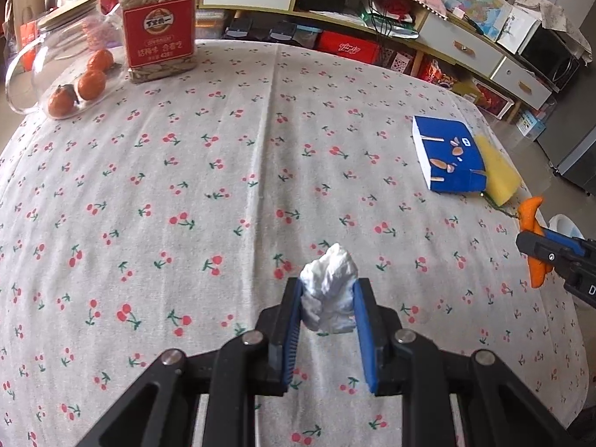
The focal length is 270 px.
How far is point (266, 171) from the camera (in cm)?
20.6
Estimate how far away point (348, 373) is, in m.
0.15
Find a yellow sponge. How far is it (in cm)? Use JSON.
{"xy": [504, 180], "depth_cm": 26.0}
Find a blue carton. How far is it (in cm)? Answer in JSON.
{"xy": [451, 158], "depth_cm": 25.2}
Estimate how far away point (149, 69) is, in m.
0.22
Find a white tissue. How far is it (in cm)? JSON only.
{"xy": [327, 279], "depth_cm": 10.9}
